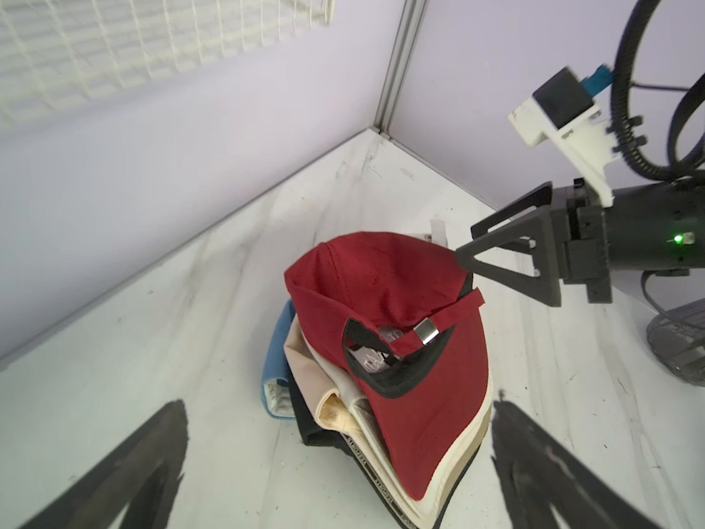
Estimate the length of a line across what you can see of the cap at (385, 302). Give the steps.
True span ≈ 21.9 cm
Edges: (342, 236), (466, 426)
Span in pixels = √((466 − 342)² + (426 − 236)²) = 227 px
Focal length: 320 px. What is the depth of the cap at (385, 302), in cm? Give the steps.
Distance = focal length × true span ÷ span in pixels = 320 × 21.9 ÷ 227 = 30.9 cm
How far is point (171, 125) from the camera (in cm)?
36.0
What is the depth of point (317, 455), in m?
0.33
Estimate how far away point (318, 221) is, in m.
0.53
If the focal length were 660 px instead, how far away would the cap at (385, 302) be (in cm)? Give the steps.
Distance = focal length × true span ÷ span in pixels = 660 × 21.9 ÷ 227 = 63.7 cm
